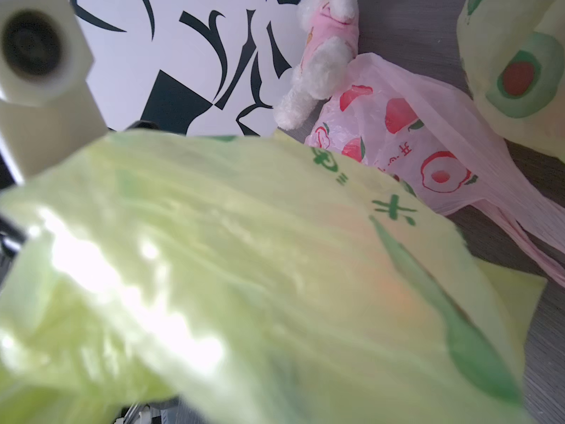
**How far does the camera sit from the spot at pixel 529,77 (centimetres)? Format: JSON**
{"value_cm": 15.5}

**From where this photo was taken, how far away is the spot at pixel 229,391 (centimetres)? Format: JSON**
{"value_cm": 5.9}

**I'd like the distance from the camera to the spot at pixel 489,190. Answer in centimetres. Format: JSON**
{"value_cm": 25.5}

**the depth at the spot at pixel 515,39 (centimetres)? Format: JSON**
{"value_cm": 16.4}

